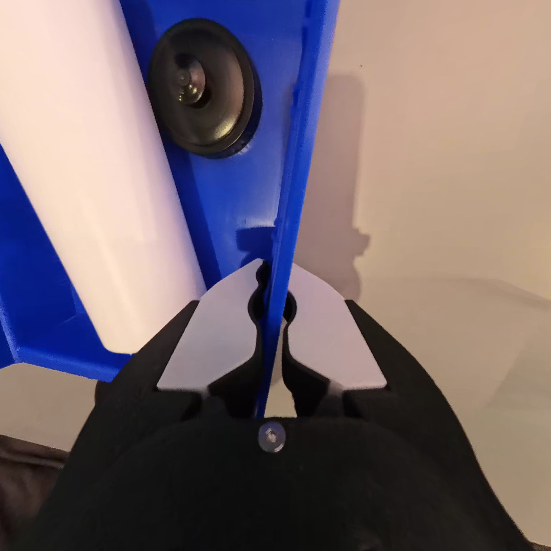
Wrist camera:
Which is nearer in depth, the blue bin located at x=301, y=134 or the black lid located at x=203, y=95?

the blue bin

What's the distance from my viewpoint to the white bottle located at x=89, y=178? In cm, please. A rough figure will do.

about 11 centimeters

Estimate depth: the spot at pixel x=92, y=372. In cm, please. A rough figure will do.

about 18 centimeters

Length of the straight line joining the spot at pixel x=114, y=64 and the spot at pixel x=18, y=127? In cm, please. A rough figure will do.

about 5 centimeters

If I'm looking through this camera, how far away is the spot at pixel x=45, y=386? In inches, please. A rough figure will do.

about 11 inches

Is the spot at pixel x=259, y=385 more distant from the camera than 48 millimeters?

yep

